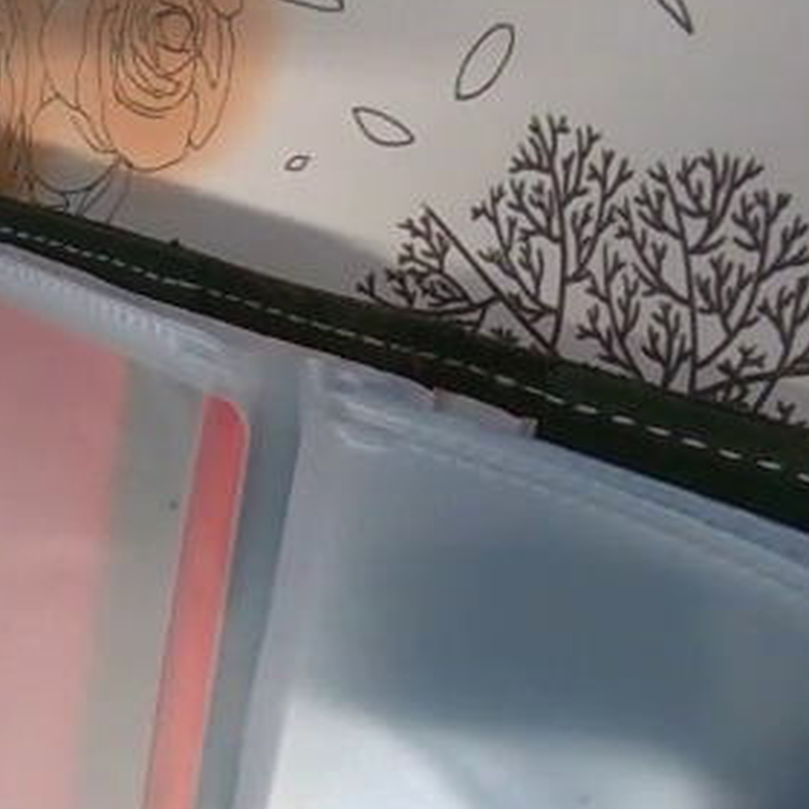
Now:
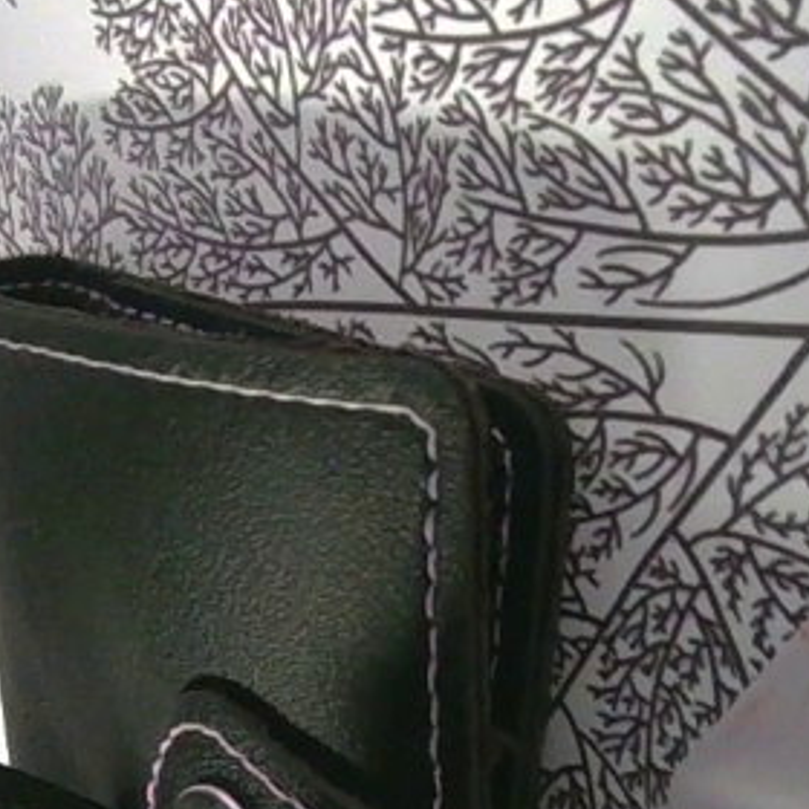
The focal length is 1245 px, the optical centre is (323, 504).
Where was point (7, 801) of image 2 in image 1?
moved
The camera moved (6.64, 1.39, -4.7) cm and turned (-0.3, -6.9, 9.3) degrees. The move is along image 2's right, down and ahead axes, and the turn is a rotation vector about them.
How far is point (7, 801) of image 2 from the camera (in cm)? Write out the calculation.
Same point in image 1: it moved, so can't triangulate
Depth by eye ≈ 12.8 cm
